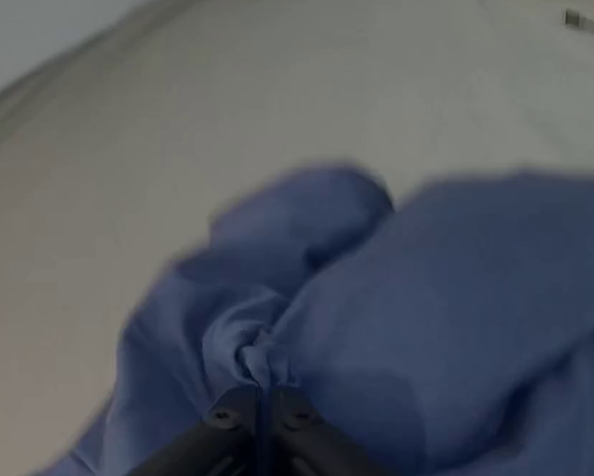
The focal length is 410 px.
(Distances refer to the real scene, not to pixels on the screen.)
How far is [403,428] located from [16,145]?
724mm

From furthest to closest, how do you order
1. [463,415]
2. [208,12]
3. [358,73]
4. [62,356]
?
[208,12], [358,73], [62,356], [463,415]

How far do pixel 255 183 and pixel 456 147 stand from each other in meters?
0.173

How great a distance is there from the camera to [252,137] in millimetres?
394

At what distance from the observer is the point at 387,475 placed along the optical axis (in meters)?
0.071

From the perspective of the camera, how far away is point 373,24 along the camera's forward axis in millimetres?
495

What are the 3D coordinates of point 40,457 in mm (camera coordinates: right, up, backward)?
(-179, -162, -228)

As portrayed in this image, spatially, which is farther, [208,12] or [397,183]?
[208,12]

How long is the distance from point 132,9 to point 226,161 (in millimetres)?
842

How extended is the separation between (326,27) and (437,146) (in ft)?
1.006

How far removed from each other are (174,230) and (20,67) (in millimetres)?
885

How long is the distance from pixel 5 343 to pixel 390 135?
399mm

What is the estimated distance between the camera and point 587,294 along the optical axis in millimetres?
129

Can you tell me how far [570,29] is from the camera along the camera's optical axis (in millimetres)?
389

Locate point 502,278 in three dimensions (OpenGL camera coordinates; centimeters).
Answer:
(7.1, -1.4, -13.1)

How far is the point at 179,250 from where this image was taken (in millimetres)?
323

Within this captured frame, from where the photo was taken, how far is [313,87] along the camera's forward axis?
0.428 m

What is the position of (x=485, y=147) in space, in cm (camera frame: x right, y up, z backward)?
(15.5, 7.1, -30.7)

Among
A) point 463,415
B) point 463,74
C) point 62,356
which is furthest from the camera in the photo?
point 463,74

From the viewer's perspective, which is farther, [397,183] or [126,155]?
[126,155]

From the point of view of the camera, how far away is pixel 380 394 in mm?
115

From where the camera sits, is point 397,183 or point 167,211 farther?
point 167,211

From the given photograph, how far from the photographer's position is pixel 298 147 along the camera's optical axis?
0.367 metres
